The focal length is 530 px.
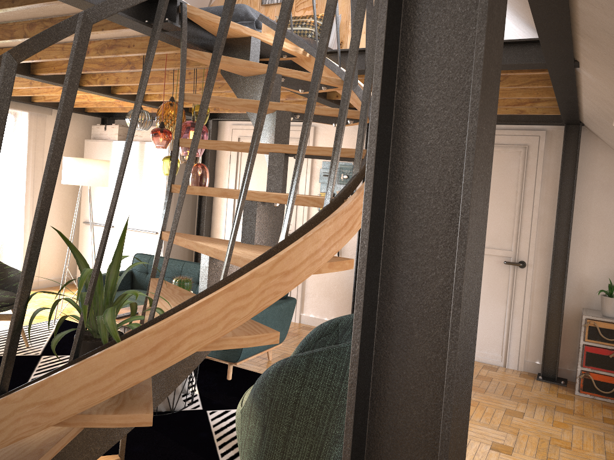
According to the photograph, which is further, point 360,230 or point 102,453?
point 360,230

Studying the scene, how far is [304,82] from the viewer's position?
3.10m

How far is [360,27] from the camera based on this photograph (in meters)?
2.06

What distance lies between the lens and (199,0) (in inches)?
261

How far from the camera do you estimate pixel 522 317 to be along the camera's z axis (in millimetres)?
5084

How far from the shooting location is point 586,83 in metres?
3.11

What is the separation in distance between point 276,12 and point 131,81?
94.3 inches

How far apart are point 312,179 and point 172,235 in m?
4.58

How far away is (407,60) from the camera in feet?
2.39

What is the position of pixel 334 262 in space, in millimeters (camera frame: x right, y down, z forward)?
(101, 202, 1963)

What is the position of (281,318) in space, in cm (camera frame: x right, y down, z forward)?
(-22, 96, 460)

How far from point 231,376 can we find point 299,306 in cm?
200

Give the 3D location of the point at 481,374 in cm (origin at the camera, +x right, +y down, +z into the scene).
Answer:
(160, 154, 489)

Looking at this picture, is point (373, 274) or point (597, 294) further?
point (597, 294)

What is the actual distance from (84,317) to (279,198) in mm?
924

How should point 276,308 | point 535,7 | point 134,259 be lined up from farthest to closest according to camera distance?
1. point 134,259
2. point 276,308
3. point 535,7

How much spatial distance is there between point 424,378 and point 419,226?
206 mm

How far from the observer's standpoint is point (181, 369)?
82.7 inches

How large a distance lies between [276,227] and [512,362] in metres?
3.68

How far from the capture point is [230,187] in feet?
21.9

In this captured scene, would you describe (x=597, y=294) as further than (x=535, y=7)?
Yes

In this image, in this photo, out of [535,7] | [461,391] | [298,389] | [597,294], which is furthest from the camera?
[597,294]

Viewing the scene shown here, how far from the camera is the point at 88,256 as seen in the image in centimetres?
709
